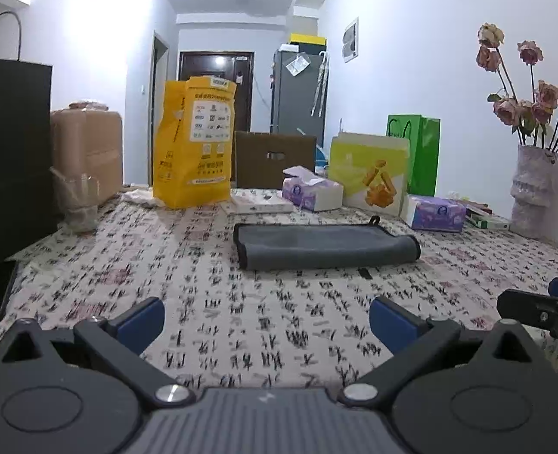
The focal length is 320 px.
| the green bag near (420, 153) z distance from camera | 0.79 m. |
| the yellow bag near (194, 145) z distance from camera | 0.68 m. |
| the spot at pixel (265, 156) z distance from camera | 1.49 m. |
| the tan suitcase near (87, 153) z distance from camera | 0.56 m. |
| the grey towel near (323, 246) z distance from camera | 0.50 m. |
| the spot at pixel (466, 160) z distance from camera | 1.09 m. |
